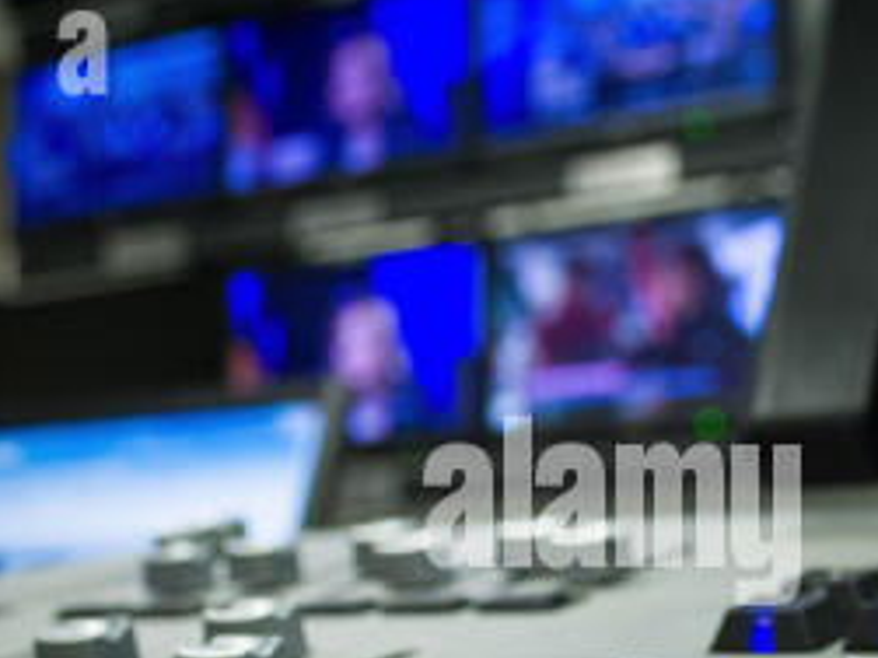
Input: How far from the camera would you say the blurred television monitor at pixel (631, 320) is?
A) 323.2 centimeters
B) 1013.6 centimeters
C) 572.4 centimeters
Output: A) 323.2 centimeters
